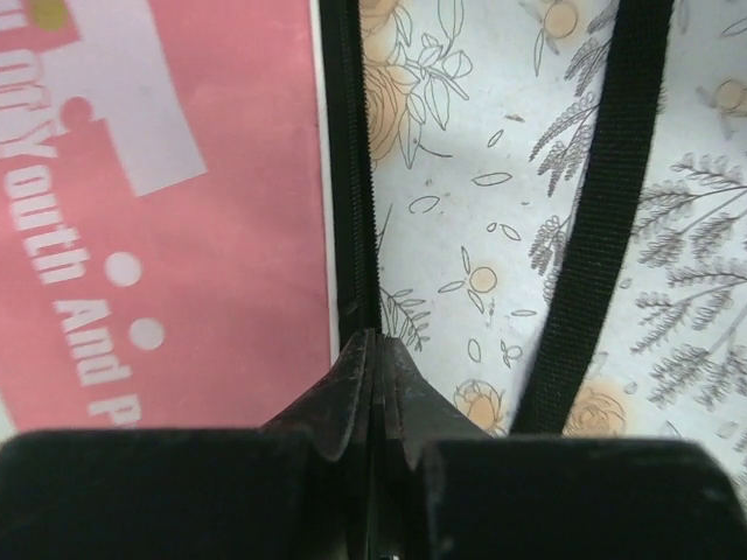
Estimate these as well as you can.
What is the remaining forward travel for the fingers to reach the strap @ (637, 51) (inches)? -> 3.2 in
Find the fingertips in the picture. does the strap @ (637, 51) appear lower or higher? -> higher
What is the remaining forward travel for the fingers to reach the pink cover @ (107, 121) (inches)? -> 2.7 in
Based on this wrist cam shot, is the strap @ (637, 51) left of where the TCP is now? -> no
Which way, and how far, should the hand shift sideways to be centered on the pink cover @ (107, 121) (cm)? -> left by 9.2 cm
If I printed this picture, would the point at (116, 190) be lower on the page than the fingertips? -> no
